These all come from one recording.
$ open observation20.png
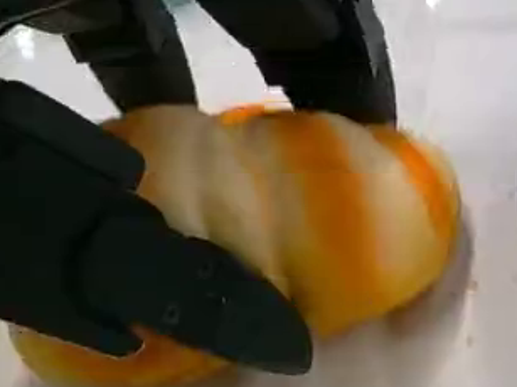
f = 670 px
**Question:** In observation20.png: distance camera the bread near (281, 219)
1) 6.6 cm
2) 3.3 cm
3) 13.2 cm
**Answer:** 3) 13.2 cm

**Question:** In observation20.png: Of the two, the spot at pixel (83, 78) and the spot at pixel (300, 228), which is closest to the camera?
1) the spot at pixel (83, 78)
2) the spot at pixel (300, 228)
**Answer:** 2) the spot at pixel (300, 228)

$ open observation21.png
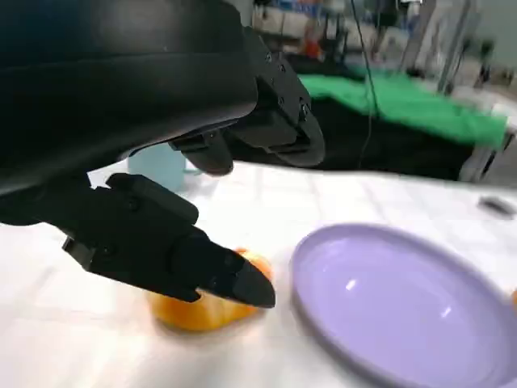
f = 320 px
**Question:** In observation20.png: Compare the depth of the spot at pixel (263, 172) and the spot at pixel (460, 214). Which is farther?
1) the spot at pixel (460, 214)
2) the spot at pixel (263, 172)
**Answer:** 1) the spot at pixel (460, 214)

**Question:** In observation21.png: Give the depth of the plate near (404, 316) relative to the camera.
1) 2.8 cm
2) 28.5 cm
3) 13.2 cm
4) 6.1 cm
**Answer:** 2) 28.5 cm

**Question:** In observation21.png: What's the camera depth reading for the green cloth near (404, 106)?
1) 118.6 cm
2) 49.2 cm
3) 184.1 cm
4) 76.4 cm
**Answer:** 4) 76.4 cm

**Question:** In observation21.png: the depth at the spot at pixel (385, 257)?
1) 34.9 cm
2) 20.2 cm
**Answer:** 1) 34.9 cm

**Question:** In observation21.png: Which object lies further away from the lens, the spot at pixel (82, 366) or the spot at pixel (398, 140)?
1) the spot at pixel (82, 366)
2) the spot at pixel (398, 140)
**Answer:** 2) the spot at pixel (398, 140)

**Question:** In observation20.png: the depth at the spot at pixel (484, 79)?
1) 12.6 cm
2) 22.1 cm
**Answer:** 2) 22.1 cm

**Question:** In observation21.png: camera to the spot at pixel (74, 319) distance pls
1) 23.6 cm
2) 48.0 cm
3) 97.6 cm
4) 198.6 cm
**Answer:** 1) 23.6 cm

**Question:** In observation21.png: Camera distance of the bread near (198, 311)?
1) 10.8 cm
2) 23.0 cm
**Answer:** 2) 23.0 cm

